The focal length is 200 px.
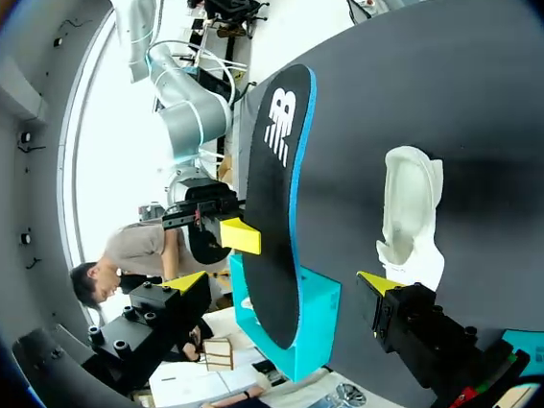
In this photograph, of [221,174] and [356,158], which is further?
[221,174]

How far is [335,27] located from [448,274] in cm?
188.5

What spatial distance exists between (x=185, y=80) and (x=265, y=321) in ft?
1.579

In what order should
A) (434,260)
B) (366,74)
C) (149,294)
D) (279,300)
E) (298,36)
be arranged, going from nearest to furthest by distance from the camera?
(149,294) → (279,300) → (434,260) → (366,74) → (298,36)

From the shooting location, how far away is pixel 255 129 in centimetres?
16.1

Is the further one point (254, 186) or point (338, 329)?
point (338, 329)

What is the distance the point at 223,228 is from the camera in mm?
180

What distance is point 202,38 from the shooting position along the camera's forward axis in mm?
2142

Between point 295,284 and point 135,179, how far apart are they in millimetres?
3031

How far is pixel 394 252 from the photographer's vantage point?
25.1cm

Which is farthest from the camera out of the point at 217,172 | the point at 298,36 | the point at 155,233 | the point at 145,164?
the point at 217,172

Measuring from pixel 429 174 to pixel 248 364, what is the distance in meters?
3.179

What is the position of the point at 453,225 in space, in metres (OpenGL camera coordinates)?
(0.300, -0.038, -0.236)

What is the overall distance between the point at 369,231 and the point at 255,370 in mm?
2918

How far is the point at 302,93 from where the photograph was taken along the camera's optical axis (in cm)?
11.7

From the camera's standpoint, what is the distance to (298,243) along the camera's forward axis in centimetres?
58.0

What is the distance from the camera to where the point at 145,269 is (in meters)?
0.789

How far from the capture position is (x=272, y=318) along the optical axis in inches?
6.96

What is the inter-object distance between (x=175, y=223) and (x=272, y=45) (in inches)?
103.49

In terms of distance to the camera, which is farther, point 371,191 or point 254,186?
point 371,191

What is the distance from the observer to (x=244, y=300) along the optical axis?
66.5 cm

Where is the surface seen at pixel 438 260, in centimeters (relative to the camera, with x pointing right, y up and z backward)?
(28.0, -9.9, -24.7)

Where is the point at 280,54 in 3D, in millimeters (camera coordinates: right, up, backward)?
(72, 1679, -1829)
